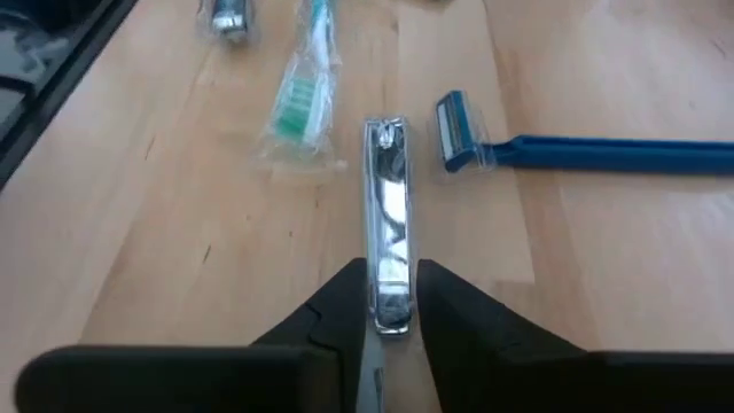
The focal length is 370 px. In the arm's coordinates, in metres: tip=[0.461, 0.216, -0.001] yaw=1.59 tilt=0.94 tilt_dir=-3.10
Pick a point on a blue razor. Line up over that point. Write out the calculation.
Blue razor: pixel (574, 152)
Going straight down, the gripper lands at: (399, 272)
Error right in the image ≈ 0.066 m
Error up in the image ≈ 0.047 m
Image right, in the arm's axes = (cos(yaw), sin(yaw)) = (cos(1.59), sin(1.59)) = (-0.019, 1.000)
Image up, in the arm's axes = (-sin(yaw), cos(yaw)) = (-1.000, -0.019)
Move = error right × image right + error up × image up = 0.066 × (-0.019, 1.000) + 0.047 × (-1.000, -0.019) = (-0.048, 0.065) m
Target = tip + move = (0.461, 0.216) + (-0.048, 0.065) = (0.413, 0.281) m
Distance to move = √((-0.048)² + 0.065²) = 0.081 m
Lined up before the move (within 0.02 m)? 0.081 ≥ 0.02, so no
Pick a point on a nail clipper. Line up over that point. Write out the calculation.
Nail clipper: pixel (387, 234)
Going straight down, the gripper lands at: (399, 272)
Error right in the image ≈ -0.004 m
Error up in the image ≈ 0.012 m
Image right, in the arm's axes = (cos(yaw), sin(yaw)) = (cos(1.59), sin(1.59)) = (-0.019, 1.000)
Image up, in the arm's axes = (-sin(yaw), cos(yaw)) = (-1.000, -0.019)
Move = error right × image right + error up × image up = -0.004 × (-0.019, 1.000) + 0.012 × (-1.000, -0.019) = (-0.012, -0.004) m
Target = tip + move = (0.461, 0.216) + (-0.012, -0.004) = (0.449, 0.212) m
Distance to move = √((-0.012)² + (-0.004)²) = 0.013 m
Lined up before the move (within 0.02 m)? 0.013 < 0.02, so yes
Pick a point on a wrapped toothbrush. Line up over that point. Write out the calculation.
Wrapped toothbrush: pixel (301, 104)
Going straight down, the gripper lands at: (399, 272)
Error right in the image ≈ -0.035 m
Error up in the image ≈ 0.068 m
Image right, in the arm's axes = (cos(yaw), sin(yaw)) = (cos(1.59), sin(1.59)) = (-0.019, 1.000)
Image up, in the arm's axes = (-sin(yaw), cos(yaw)) = (-1.000, -0.019)
Move = error right × image right + error up × image up = -0.035 × (-0.019, 1.000) + 0.068 × (-1.000, -0.019) = (-0.067, -0.036) m
Target = tip + move = (0.461, 0.216) + (-0.067, -0.036) = (0.394, 0.180) m
Distance to move = √((-0.067)² + (-0.036)²) = 0.076 m
Lined up before the move (within 0.02 m)? 0.076 ≥ 0.02, so no
